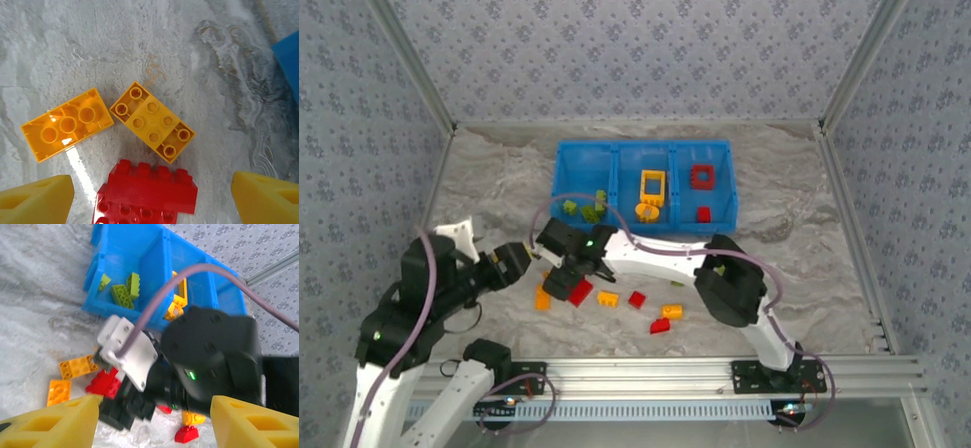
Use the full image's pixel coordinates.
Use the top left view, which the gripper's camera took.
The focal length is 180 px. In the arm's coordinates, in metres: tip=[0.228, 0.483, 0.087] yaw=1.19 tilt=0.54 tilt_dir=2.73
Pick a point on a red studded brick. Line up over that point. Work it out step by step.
Red studded brick: pixel (146, 191)
Where the gripper would land: (150, 162)
Gap right in the picture: about -0.003 m
Gap up in the picture: about -0.016 m
Picture right, in the arm's axes = (cos(yaw), sin(yaw)) = (cos(1.19), sin(1.19)) = (0.372, 0.928)
Picture up, in the arm's axes = (-sin(yaw), cos(yaw)) = (-0.928, 0.372)
Move = gap right * picture right + gap up * picture up = -0.003 * (0.372, 0.928) + (-0.016) * (-0.928, 0.372) = (0.014, -0.009) m
Goal = tip + move = (0.228, 0.483) + (0.014, -0.009) = (0.242, 0.474) m
Length of the move = sqrt(0.014^2 + (-0.009)^2) = 0.017 m
Lined up to begin with (within 0.02 m)? 0.017 < 0.02, so yes
